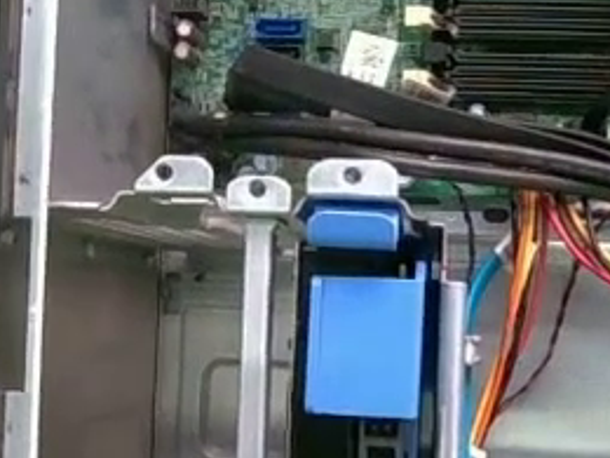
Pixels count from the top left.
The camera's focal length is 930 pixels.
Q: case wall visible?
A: Yes
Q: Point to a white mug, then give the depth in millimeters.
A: I don't see any white mug in this image.
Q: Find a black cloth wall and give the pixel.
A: I can't answer that: there isn't a black cloth wall in the photo.
